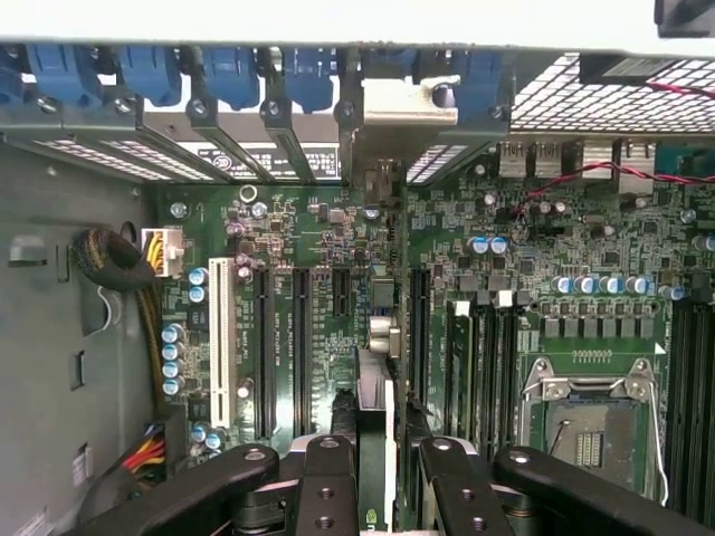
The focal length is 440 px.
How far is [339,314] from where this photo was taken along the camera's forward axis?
0.228 metres

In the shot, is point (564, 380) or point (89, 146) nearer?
point (89, 146)

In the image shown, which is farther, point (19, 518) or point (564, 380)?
point (564, 380)

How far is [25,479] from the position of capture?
0.145 meters

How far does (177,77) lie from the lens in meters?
0.112

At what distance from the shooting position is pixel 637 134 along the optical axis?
0.193 meters

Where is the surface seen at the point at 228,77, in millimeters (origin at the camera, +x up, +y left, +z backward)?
(48, 31, -106)

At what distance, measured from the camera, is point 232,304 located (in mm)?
226

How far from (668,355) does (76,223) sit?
296 millimetres

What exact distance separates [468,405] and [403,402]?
11.9 centimetres

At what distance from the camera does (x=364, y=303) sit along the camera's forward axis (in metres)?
0.232

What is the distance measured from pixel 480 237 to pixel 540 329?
0.061 m

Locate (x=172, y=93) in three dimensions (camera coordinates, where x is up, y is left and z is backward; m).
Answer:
(0.046, 0.047, -0.112)

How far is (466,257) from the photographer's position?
0.757 feet

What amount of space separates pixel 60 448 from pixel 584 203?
0.262 m

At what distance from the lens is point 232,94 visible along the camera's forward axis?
11.1 centimetres

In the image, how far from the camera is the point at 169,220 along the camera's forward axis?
0.747 feet

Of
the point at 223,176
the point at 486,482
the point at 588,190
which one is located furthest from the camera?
the point at 588,190

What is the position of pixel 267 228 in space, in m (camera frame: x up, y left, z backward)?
(0.023, 0.046, -0.229)

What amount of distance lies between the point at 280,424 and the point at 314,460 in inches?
5.64

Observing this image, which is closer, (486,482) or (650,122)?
(486,482)

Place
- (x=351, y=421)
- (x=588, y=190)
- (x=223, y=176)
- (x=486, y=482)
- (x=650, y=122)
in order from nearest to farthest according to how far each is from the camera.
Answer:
(x=486, y=482) < (x=351, y=421) < (x=650, y=122) < (x=223, y=176) < (x=588, y=190)

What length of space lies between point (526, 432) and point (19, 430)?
0.743 ft
